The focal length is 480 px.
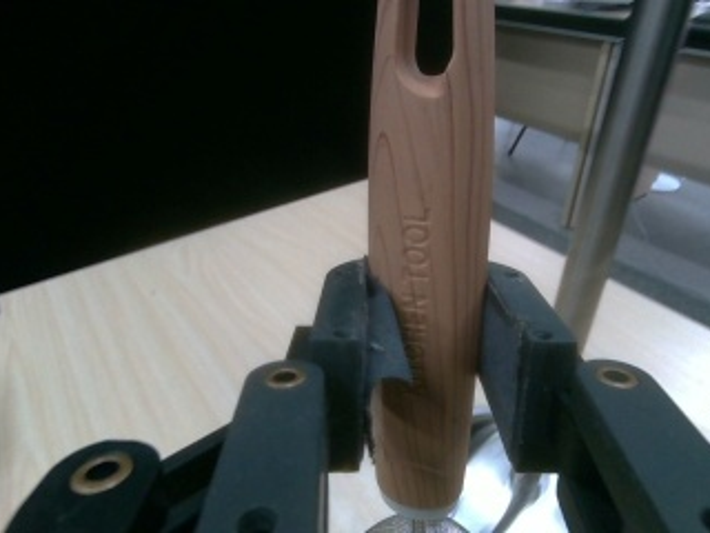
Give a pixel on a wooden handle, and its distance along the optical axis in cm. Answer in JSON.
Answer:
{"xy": [433, 223], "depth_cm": 9.0}

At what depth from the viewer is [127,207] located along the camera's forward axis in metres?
1.145

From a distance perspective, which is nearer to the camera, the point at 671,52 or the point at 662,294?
the point at 671,52

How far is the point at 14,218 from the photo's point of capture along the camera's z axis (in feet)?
3.318

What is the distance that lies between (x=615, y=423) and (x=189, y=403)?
37.1 cm

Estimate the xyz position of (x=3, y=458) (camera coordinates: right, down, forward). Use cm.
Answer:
(-24.9, 13.6, 35.1)

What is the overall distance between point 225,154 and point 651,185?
1.549m

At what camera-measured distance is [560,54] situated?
4.633 ft

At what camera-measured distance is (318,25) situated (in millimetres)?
1244

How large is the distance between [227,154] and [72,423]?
0.965m

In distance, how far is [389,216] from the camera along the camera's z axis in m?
0.092

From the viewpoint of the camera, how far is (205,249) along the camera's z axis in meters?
0.558

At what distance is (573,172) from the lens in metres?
1.580

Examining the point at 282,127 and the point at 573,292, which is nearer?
the point at 573,292

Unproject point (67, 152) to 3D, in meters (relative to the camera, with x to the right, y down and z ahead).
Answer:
(-0.594, -0.237, 1.021)

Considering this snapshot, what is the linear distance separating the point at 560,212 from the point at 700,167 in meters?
0.465

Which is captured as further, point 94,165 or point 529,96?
point 529,96

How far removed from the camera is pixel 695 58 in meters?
1.207
